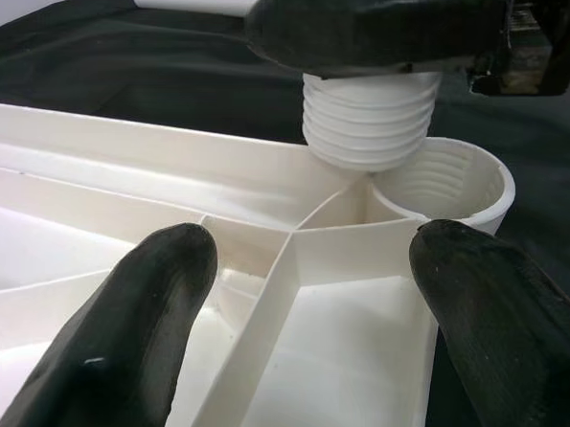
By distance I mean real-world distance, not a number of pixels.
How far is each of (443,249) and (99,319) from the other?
69 millimetres

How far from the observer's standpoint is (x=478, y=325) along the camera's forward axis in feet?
0.234

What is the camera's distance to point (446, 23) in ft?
0.281

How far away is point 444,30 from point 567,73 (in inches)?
1.54

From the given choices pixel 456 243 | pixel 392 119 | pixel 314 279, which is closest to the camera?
pixel 456 243

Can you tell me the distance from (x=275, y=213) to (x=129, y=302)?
13.7 cm

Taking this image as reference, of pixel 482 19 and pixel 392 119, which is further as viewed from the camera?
pixel 392 119

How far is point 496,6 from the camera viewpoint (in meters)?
0.083

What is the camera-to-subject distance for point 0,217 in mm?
228

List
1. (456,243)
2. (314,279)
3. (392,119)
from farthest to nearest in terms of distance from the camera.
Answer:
(314,279) > (392,119) > (456,243)

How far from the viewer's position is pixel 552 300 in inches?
2.46

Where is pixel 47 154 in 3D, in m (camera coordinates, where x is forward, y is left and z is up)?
(0.254, 0.158, 0.039)

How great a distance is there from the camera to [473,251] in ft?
0.252

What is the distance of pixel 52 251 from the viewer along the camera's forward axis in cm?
20.3

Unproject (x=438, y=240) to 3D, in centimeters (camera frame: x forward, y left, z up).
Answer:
(8.8, -3.5, -0.6)

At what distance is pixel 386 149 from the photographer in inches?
5.36

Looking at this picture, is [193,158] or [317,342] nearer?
[317,342]

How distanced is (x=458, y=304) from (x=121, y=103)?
0.362 metres

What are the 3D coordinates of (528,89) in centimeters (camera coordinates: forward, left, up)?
(10.6, -6.6, 3.4)

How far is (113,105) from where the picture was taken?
360mm

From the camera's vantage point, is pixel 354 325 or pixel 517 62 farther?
pixel 354 325

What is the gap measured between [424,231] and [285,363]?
0.261 ft
